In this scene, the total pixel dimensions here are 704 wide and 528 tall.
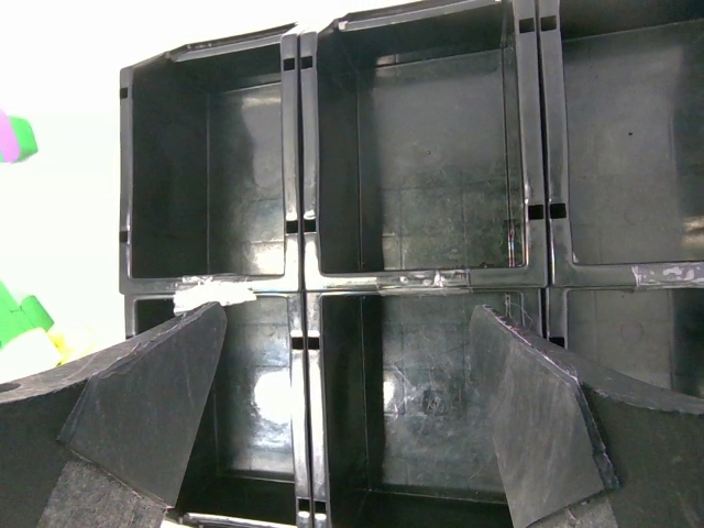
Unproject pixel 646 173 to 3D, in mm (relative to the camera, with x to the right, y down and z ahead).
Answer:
(170, -53, 255)

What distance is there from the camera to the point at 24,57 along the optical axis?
38.3cm

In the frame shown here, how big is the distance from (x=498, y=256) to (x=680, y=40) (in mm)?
163

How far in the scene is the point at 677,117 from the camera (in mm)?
251

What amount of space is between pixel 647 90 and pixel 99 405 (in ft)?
1.016

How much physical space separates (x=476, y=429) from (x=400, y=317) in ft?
0.288

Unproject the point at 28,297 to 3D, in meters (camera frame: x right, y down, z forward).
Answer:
(-0.293, 0.032, 0.375)

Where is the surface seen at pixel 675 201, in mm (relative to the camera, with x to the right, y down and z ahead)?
(185, -35, 251)

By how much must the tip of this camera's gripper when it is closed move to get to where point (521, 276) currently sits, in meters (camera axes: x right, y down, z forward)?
(0.079, -0.012, 0.048)

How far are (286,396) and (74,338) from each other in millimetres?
202

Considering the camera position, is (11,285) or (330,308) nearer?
(330,308)

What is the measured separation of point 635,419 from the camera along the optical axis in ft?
0.196

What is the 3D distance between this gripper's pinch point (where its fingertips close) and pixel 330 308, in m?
0.091

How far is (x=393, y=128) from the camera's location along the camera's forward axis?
0.969ft

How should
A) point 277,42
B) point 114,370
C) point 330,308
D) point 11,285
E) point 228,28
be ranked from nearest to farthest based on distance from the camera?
1. point 114,370
2. point 330,308
3. point 277,42
4. point 228,28
5. point 11,285

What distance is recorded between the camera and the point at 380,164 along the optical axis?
29.8 cm

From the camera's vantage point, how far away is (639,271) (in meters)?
0.185

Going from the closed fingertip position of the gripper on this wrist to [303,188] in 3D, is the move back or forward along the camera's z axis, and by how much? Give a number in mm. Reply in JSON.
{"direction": "forward", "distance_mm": 77}

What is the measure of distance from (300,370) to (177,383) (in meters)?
0.121

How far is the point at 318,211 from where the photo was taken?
224mm

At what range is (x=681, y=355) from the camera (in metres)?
0.251

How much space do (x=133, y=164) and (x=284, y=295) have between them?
0.417ft

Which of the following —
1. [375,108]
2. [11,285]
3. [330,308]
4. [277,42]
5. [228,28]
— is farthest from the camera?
[11,285]

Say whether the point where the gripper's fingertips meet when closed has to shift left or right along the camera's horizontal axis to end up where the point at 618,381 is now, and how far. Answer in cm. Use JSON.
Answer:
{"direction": "right", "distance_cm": 5.5}

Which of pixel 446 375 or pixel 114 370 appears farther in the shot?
pixel 446 375

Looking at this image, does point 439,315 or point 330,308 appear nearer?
point 330,308

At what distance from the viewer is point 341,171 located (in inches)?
10.35
